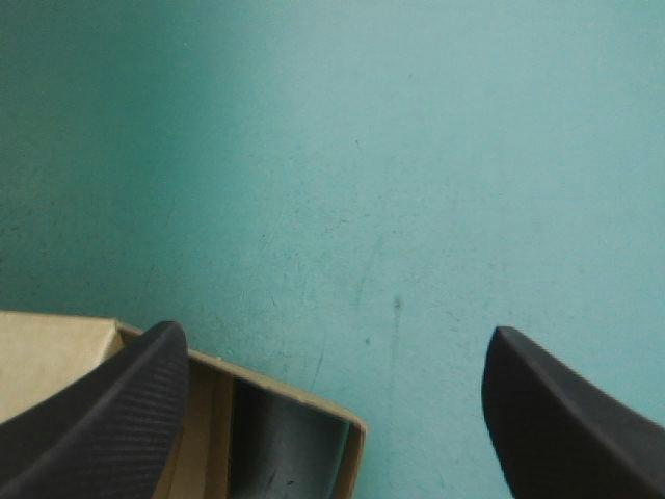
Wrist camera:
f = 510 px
> How far away is the box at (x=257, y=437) from the hand's fingertips?
(1) 10.6 in (2) 16.8 in (3) 26.4 in
1
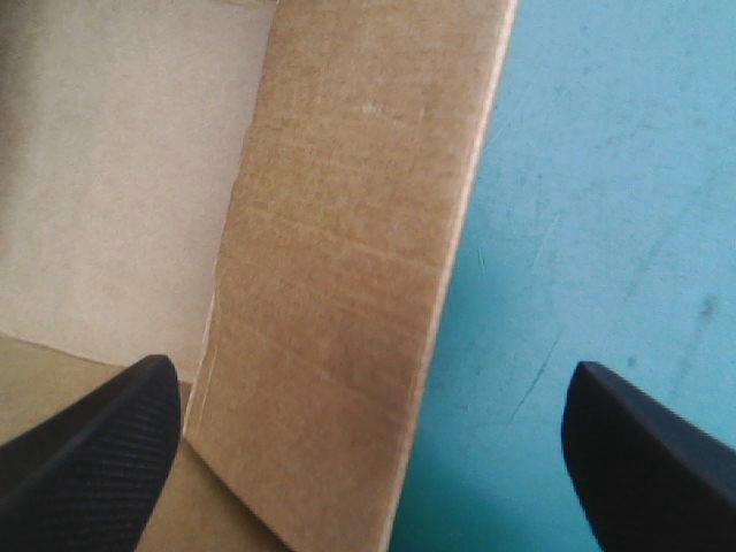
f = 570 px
> How far away is the box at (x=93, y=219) from the hand's fingertips?
(1) 7.6 in (2) 5.2 in
1
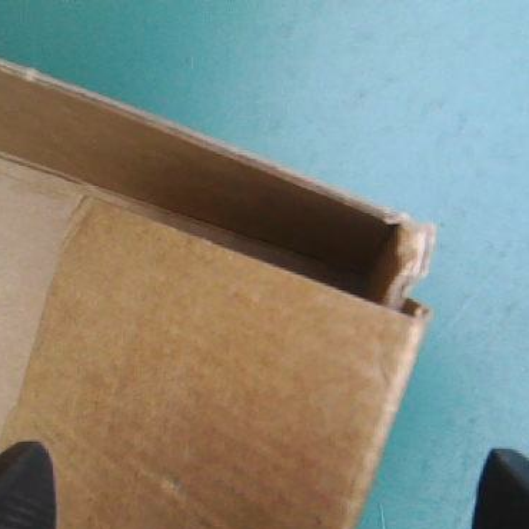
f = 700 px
> How far away is the box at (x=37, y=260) from the hand's fingertips?
(1) 3.4 in (2) 5.5 in (3) 2.1 in (4) 1.3 in
2
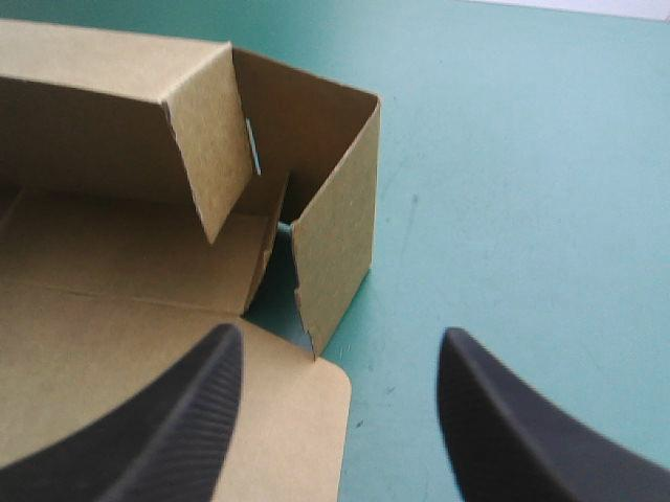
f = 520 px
> How far away is the box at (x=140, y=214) from the hand's fingertips?
(1) 15.7 in (2) 8.2 in (3) 57.8 in (4) 30.1 in
1
